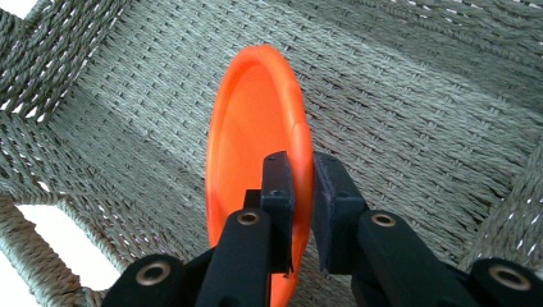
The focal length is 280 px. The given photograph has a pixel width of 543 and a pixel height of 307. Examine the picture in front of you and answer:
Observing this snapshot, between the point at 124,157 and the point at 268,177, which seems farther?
the point at 124,157

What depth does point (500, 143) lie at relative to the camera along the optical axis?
0.18 m

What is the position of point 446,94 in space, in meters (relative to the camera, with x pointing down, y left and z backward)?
(-0.042, -0.124, -0.196)

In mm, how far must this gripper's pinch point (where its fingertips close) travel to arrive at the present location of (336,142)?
108

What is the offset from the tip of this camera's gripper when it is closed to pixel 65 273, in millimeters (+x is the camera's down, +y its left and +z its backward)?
(51, 106, -19)

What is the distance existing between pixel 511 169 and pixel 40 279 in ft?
0.88

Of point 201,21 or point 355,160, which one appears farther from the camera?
point 201,21

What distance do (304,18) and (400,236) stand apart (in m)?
0.22

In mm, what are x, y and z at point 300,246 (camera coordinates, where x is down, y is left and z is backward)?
(30, -9, -90)

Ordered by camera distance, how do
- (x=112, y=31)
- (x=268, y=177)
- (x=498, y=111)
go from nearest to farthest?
1. (x=268, y=177)
2. (x=498, y=111)
3. (x=112, y=31)

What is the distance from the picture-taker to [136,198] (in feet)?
0.82

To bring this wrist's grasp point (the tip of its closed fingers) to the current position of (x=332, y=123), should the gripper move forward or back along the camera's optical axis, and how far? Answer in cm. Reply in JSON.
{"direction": "forward", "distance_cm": 10.3}

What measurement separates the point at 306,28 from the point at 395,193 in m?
0.15

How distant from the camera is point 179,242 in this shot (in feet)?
0.76

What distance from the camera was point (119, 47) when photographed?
289 millimetres

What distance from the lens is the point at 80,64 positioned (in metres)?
0.29

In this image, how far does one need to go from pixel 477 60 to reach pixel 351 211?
191 millimetres

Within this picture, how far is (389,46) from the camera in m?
0.21

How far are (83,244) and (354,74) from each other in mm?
289

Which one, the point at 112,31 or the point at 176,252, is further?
the point at 112,31

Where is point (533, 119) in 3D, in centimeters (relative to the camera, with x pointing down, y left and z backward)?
(-2.2, -17.1, -18.0)

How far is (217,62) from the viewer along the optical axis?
25.5cm

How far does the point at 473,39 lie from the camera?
7.69 inches

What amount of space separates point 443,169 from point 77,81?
0.35 metres

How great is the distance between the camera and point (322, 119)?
218 mm

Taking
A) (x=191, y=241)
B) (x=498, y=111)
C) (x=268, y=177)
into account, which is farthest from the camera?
(x=191, y=241)

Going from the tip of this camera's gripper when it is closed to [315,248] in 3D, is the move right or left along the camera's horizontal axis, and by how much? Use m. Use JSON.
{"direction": "right", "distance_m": 0.023}
